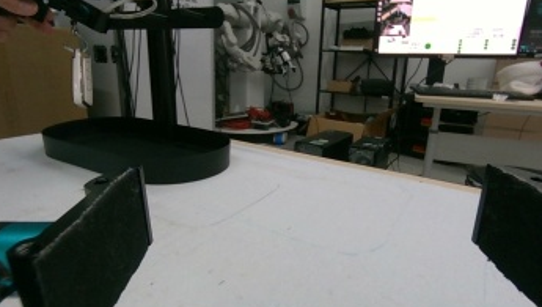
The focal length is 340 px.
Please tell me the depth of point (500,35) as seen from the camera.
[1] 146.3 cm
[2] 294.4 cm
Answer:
[1]
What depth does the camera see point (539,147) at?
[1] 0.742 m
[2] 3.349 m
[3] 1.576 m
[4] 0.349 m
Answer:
[3]
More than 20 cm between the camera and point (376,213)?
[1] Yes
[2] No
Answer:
[1]
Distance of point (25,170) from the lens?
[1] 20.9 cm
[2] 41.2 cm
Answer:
[2]
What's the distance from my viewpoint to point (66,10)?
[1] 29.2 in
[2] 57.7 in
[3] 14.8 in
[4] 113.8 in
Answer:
[3]
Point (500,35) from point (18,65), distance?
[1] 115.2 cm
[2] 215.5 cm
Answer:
[2]
